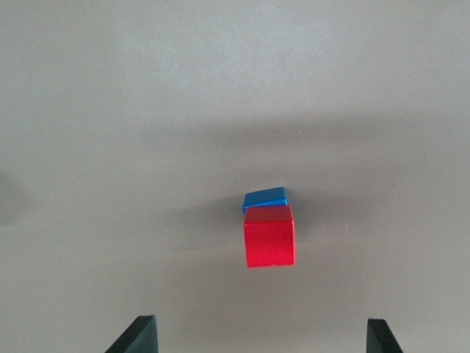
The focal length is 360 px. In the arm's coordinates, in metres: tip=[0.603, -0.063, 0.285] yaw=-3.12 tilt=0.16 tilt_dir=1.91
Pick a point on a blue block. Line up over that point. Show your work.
Blue block: at (266, 199)
Where the gripper would land: (265, 183)
Gap right in the image ~ 0.001 m
Gap up in the image ~ -0.010 m
Image right, in the arm's axes = (cos(yaw), sin(yaw)) = (cos(-3.12), sin(-3.12)) = (-1.000, -0.022)
Image up, in the arm's axes = (-sin(yaw), cos(yaw)) = (0.022, -1.000)
Move = gap right * image right + gap up * image up = 0.001 * (-1.000, -0.022) + (-0.010) * (0.022, -1.000) = (-0.001, 0.010) m
Target = tip + move = (0.603, -0.063) + (-0.001, 0.010) = (0.602, -0.053) m
Distance to move = sqrt((-0.001)**2 + 0.010**2) = 0.010 m
Lined up before moving (within 0.02 m)? 0.010 < 0.02, so yes
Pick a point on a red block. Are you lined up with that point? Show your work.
Red block: at (268, 235)
Where the gripper would land: (265, 183)
Gap right in the image ~ 0.002 m
Gap up in the image ~ -0.029 m
Image right, in the arm's axes = (cos(yaw), sin(yaw)) = (cos(-3.12), sin(-3.12)) = (-1.000, -0.022)
Image up, in the arm's axes = (-sin(yaw), cos(yaw)) = (0.022, -1.000)
Move = gap right * image right + gap up * image up = 0.002 * (-1.000, -0.022) + (-0.029) * (0.022, -1.000) = (-0.003, 0.029) m
Target = tip + move = (0.603, -0.063) + (-0.003, 0.029) = (0.600, -0.034) m
Distance to move = sqrt((-0.003)**2 + 0.029**2) = 0.029 m
Lined up (within 0.02 m)? 0.029 >= 0.02, so no
